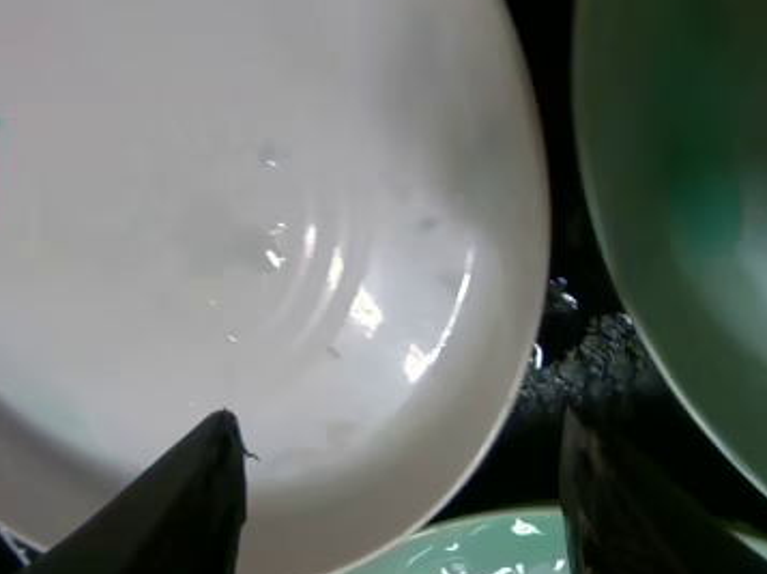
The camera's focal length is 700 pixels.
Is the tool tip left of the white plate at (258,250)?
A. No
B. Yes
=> A. No
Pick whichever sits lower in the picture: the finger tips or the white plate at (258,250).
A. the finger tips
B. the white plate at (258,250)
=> A. the finger tips
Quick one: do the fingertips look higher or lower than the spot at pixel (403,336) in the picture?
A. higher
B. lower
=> B. lower
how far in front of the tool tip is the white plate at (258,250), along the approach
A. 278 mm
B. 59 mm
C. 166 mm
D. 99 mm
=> B. 59 mm
